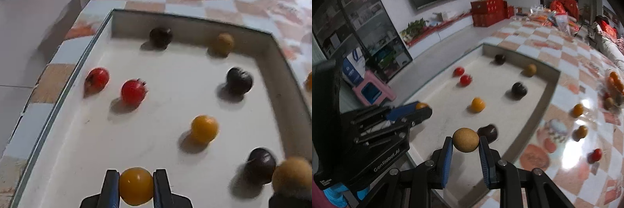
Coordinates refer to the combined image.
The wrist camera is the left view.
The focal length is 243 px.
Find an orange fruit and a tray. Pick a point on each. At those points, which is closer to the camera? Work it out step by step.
Orange fruit: pixel (136, 186), depth ≈ 11.2 cm
Tray: pixel (278, 54), depth ≈ 24.2 cm
Comparison: 11.2 < 24.2
Closer: orange fruit
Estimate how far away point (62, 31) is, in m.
1.38
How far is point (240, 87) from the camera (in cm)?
21.8
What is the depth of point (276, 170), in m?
0.11
